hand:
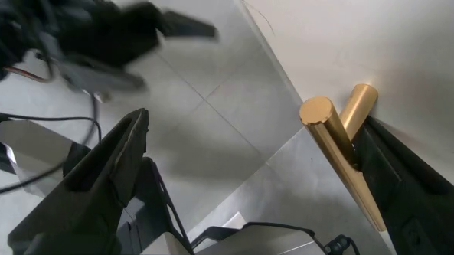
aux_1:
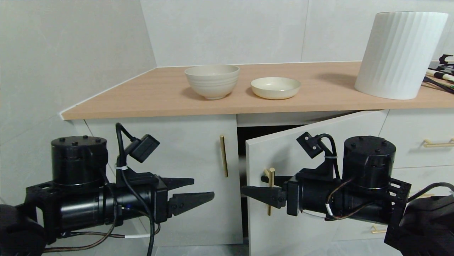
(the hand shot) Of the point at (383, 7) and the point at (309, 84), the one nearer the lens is the point at (383, 7).
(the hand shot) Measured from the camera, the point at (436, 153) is 27.1 cm away.
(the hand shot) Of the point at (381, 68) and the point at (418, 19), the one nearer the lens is the point at (418, 19).
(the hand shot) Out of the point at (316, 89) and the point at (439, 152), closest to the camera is the point at (439, 152).
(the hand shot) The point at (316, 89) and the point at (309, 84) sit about 1.7 cm from each other.
